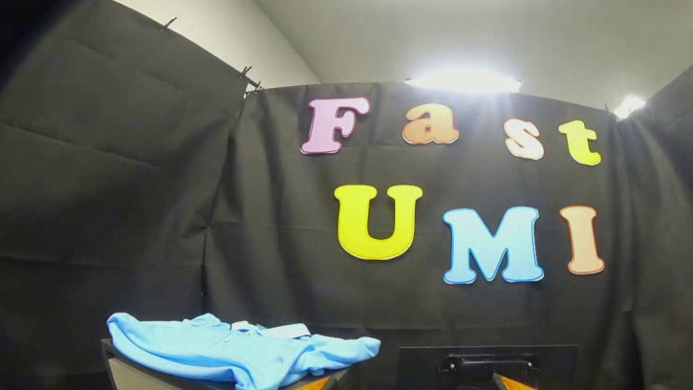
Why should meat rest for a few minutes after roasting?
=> Resting helps the meat hold on to its juices when it is cut.
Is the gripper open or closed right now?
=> The gripper is open, with its two finger tips well apart.
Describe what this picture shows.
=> A crumpled light blue garment lies on a surface in front of black curtains decorated with colorful letters spelling "Fast UMI".
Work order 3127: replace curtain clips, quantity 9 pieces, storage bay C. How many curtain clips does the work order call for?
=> 9 pieces
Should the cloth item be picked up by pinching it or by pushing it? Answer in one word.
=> Pinching
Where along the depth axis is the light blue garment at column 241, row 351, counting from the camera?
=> 0.326 meters
